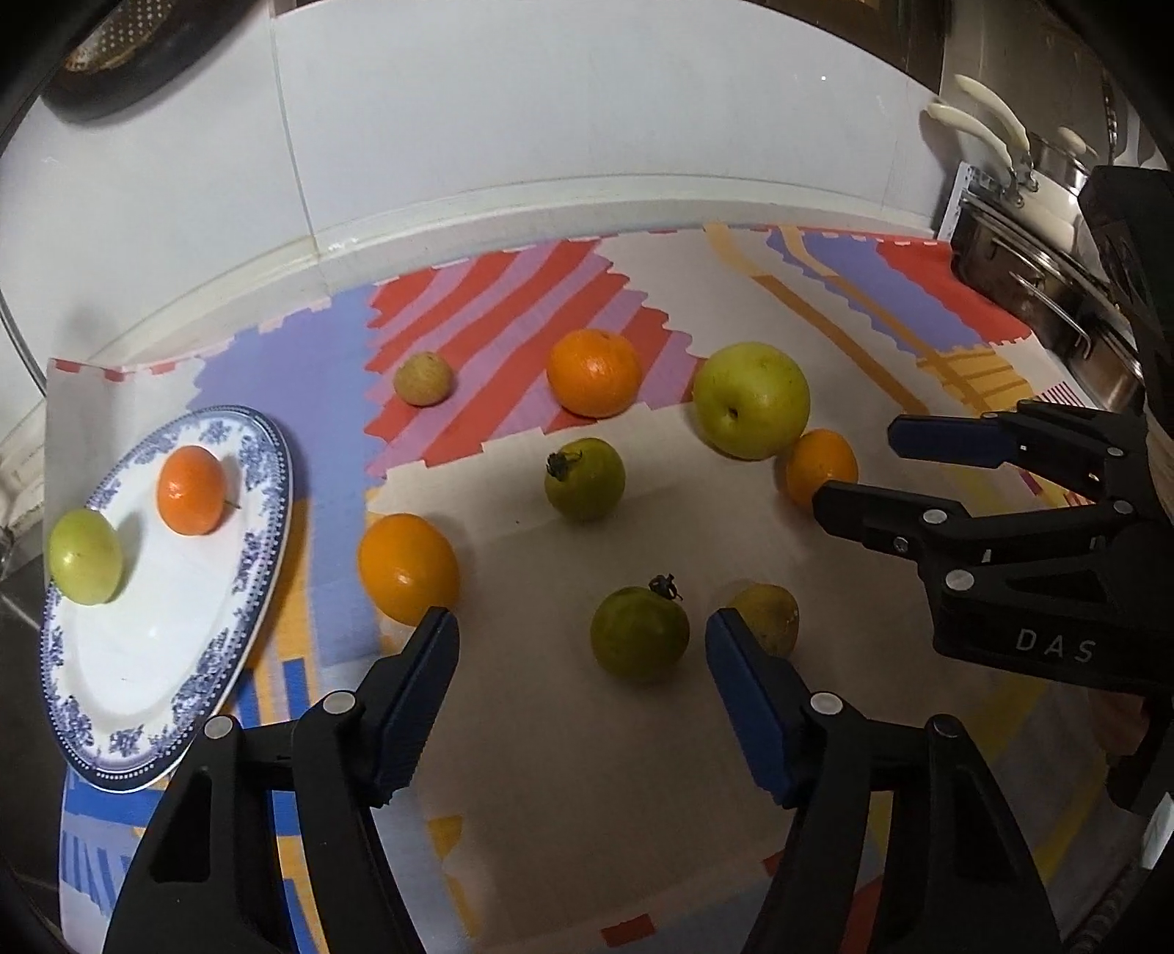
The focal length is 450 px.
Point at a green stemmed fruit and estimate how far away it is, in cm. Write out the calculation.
Position in the image: (640, 632)
Edge pixels: (617, 679), (658, 594)
Size in pixels = √((658 − 617)² + (679 − 594)²) = 94 px
True size ≈ 2.7 cm
Depth = focal length × true size / size in pixels = 450 × 2.7 / 94 = 12.9 cm
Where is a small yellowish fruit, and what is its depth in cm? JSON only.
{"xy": [767, 615], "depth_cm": 12.0}
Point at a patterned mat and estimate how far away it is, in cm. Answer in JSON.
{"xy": [843, 293], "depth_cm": 30.5}
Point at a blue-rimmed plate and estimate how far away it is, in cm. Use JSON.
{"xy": [253, 579], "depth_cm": 13.8}
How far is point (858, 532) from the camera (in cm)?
12.1
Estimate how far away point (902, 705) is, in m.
0.119
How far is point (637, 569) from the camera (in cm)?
15.7
